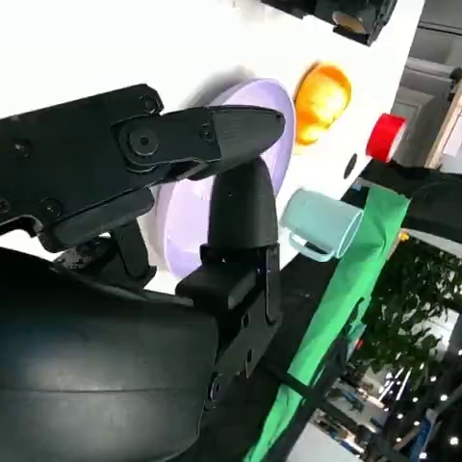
Q1. Tell me how wide the mug at pixel (x=319, y=220) is.
a. 11.1 cm b. 18.3 cm
A1. a

